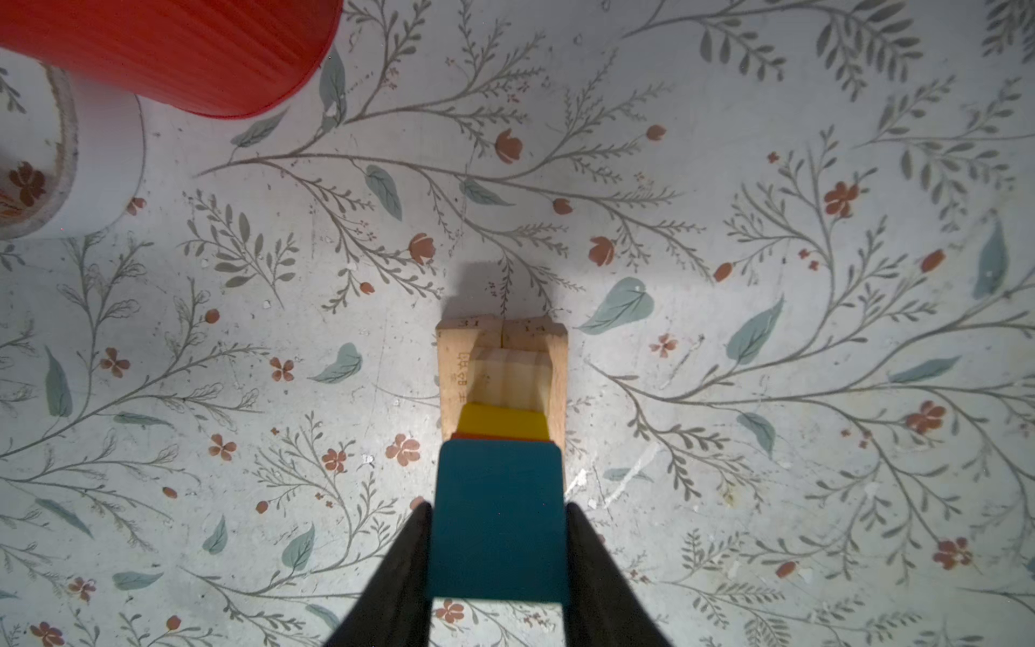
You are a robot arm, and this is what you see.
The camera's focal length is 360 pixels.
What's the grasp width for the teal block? 3.0 centimetres.
